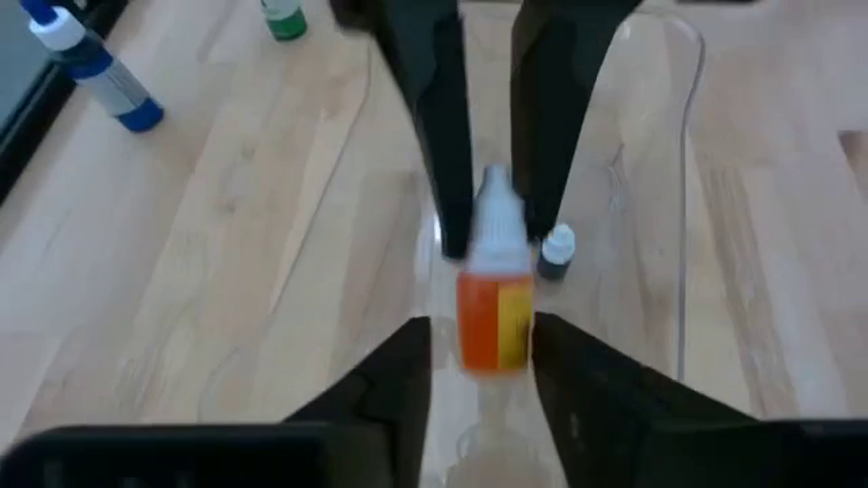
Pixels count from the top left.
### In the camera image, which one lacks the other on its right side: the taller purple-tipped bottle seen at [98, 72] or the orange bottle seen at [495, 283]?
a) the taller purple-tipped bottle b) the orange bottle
b

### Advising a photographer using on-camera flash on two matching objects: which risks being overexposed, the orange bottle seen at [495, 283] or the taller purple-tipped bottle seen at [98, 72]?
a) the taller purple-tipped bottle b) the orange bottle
b

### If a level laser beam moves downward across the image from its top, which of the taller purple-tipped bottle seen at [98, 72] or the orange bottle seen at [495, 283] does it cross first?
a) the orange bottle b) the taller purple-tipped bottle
b

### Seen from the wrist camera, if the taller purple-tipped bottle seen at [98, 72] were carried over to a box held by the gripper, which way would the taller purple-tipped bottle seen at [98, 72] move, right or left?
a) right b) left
a

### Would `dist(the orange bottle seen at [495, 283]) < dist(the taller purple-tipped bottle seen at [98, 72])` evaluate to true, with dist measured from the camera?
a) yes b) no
a

